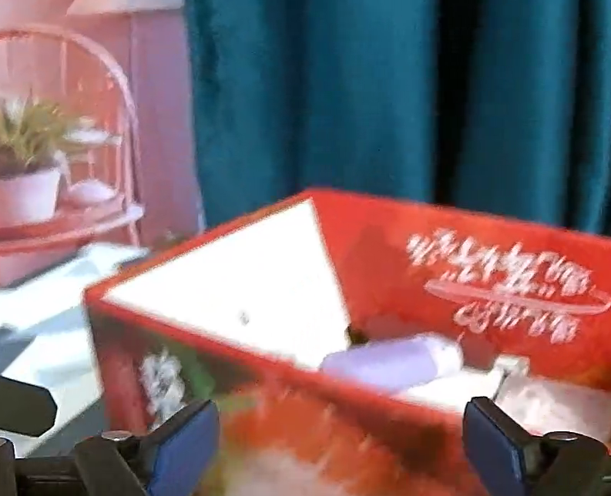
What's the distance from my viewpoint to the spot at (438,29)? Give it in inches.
about 18.0 in
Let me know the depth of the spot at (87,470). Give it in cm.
about 8.0 cm
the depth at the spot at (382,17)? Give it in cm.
about 45.0 cm
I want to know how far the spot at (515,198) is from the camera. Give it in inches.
about 19.2 in
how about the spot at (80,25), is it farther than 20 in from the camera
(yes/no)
yes
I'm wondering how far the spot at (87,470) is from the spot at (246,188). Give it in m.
about 0.532 m
